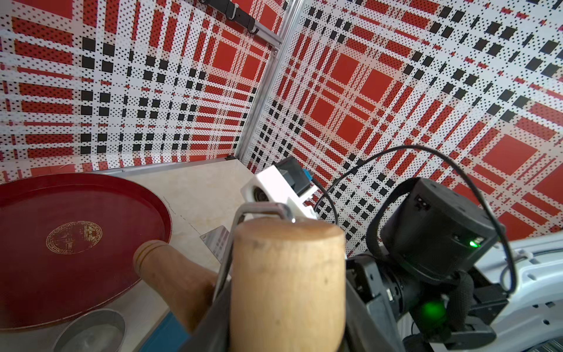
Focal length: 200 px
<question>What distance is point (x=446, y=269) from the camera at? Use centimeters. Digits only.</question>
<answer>14.5</answer>
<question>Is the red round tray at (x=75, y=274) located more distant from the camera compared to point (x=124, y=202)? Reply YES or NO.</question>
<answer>NO</answer>
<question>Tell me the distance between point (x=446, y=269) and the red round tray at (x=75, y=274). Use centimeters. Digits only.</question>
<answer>49.9</answer>
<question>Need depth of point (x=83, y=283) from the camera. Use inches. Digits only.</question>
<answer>12.4</answer>
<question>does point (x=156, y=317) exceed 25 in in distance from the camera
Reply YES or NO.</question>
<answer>NO</answer>
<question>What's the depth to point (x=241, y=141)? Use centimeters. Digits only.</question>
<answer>88.9</answer>
